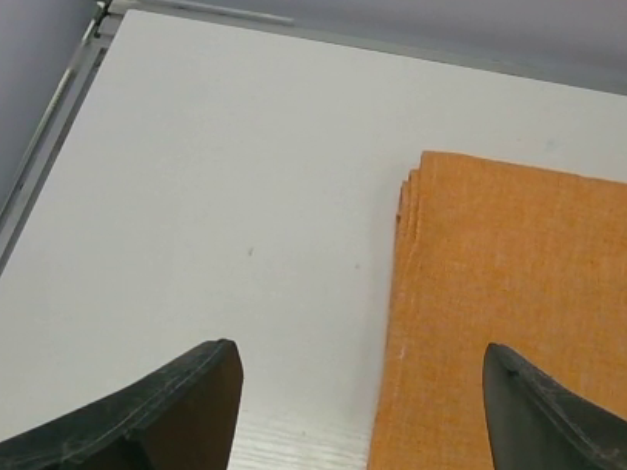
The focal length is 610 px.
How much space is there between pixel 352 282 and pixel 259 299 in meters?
0.077

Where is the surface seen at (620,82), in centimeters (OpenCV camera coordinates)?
(30.9, -15.5, 59.0)

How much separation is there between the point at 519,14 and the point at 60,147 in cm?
45.3

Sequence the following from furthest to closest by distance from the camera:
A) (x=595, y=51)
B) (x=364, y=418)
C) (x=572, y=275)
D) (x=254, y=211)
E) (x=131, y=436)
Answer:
(x=595, y=51)
(x=254, y=211)
(x=572, y=275)
(x=364, y=418)
(x=131, y=436)

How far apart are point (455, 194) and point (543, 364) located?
162 mm

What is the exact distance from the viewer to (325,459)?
0.434 m

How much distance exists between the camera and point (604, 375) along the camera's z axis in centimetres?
44.5

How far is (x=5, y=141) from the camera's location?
59.4 centimetres

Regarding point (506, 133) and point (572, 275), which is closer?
point (572, 275)

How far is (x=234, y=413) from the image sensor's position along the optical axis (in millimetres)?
143

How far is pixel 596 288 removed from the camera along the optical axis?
1.572 ft

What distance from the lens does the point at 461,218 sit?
510mm

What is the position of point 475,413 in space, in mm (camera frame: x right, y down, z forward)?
(122, 135, 437)

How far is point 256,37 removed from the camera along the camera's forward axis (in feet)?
2.080

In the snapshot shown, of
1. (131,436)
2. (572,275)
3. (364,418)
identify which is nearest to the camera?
(131,436)

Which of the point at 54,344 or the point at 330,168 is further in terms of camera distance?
the point at 330,168

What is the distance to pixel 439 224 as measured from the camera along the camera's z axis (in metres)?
0.508

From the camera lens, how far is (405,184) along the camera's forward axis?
0.528 meters

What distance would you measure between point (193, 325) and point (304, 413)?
115 mm

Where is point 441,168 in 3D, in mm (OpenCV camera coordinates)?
(113, -58, 531)

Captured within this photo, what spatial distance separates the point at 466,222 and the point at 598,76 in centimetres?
23.5

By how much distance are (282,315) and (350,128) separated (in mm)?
193
